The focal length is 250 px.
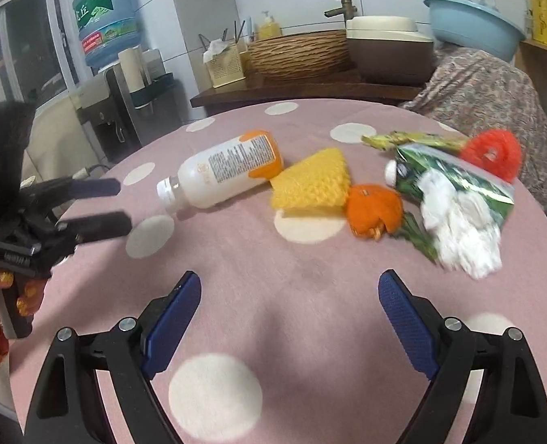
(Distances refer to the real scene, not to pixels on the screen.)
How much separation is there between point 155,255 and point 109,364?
21.0cm

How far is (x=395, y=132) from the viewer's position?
0.896 ft

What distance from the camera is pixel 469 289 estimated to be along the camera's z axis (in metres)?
0.145

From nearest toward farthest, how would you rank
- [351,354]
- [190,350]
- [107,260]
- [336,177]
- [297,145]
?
1. [351,354]
2. [190,350]
3. [336,177]
4. [107,260]
5. [297,145]

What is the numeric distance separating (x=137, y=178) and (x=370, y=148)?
38.9 centimetres

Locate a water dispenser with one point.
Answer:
(106, 25)

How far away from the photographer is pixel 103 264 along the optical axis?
254mm

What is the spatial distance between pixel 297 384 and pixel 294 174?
0.182 meters

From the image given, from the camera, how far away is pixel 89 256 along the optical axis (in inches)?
10.70

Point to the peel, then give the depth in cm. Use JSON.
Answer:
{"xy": [374, 207], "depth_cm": 19.7}

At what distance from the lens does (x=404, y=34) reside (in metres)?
0.390

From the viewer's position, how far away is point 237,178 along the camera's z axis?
25.7 cm

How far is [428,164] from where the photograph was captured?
183 millimetres

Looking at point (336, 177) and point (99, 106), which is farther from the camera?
point (99, 106)

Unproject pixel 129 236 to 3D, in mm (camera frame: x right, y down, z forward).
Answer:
(-185, 22, 281)

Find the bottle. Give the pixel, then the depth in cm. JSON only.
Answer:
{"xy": [228, 170], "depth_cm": 24.9}

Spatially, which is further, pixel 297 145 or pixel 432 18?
pixel 432 18

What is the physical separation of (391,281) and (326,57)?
28.40 inches

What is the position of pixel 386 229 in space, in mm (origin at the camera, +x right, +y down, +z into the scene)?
(101, 8, 208)

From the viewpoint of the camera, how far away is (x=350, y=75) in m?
0.623
